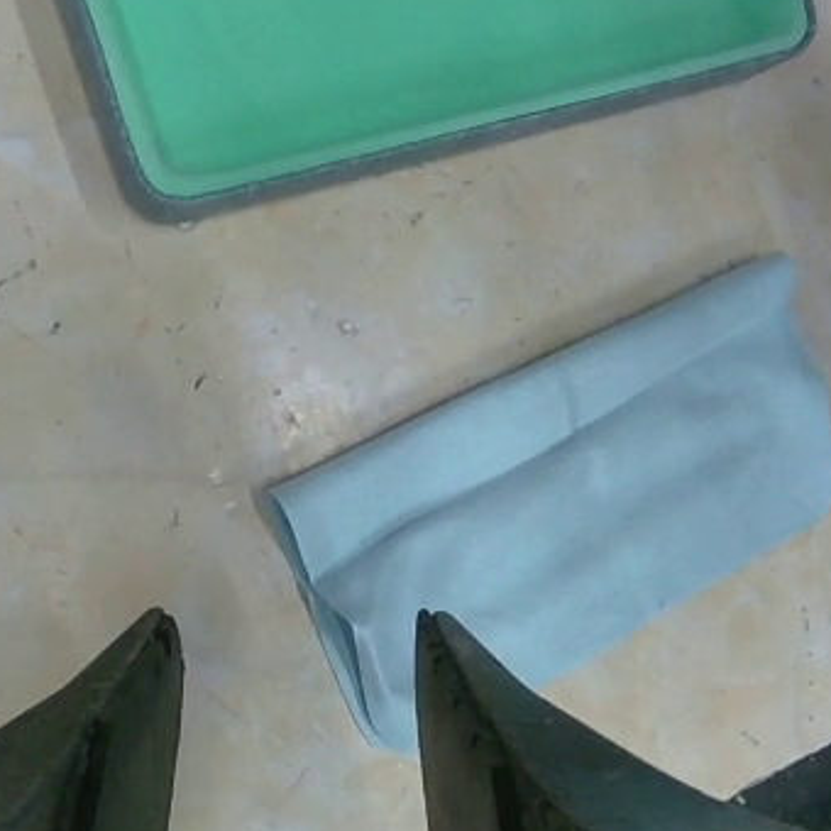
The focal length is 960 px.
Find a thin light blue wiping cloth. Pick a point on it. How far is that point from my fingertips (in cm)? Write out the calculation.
Where the fingertips would meet: at (299, 637), depth ~ 14.9 cm
Thin light blue wiping cloth: at (570, 499), depth ~ 20.9 cm
Forward = object depth - fingertip depth = 20.9 - 14.9 = 6.0 cm
Right of the fingertips ~ 6.0 cm
Down from the fingertips ~ -2.2 cm
Distance = sqrt(forward**2 + right**2 + down**2) = sqrt(6.0**2 + 6.0**2 + (-2.2)**2) = 8.8 cm
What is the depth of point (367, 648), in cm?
18.9
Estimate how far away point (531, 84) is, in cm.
20.6
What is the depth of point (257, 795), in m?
0.189
